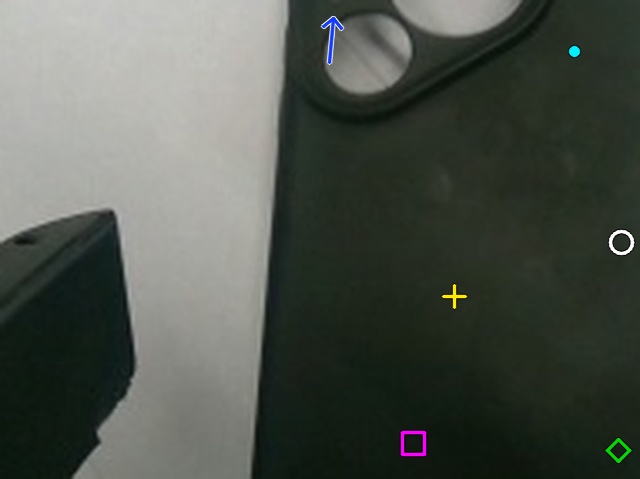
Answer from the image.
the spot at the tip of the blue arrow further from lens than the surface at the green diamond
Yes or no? yes
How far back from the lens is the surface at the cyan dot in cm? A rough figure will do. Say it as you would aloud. thirteen centimetres
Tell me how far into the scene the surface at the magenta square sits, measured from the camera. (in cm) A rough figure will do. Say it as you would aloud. thirteen centimetres
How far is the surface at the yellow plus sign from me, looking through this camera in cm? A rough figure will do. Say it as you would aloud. thirteen centimetres
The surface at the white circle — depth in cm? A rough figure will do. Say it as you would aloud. thirteen centimetres
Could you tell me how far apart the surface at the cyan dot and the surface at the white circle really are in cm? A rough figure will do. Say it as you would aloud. four centimetres
